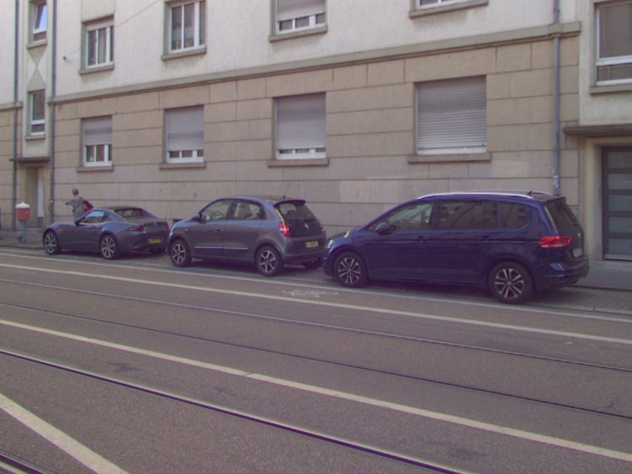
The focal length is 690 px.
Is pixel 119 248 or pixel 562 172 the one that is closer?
pixel 562 172

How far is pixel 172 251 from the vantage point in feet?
48.9

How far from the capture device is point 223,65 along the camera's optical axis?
18882 mm

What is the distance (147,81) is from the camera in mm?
20638

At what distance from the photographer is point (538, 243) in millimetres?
10357

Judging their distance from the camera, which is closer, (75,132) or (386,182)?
(386,182)

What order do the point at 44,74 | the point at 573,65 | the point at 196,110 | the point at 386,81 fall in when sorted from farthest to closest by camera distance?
1. the point at 44,74
2. the point at 196,110
3. the point at 386,81
4. the point at 573,65

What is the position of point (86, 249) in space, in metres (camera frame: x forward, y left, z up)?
(16.70, 5.66, -0.30)

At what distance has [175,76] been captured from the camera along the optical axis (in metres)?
20.0

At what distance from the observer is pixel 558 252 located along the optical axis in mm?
10321

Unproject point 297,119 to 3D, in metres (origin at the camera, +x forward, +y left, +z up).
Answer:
(17.76, 0.49, 2.96)

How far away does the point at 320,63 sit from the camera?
665 inches

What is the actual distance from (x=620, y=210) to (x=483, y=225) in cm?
452

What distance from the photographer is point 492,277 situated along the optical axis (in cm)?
1083

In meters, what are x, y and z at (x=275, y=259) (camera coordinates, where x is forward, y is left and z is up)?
(13.31, 0.78, -0.42)

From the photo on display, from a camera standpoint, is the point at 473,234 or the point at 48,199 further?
the point at 48,199

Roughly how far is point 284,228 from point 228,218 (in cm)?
135

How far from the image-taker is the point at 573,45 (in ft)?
44.9

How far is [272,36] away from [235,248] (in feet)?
22.3

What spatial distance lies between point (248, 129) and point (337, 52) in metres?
3.32

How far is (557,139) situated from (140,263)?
9374 mm

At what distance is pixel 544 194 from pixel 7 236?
19.5 m

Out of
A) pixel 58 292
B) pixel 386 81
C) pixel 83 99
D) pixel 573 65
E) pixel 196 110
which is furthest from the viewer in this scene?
pixel 83 99
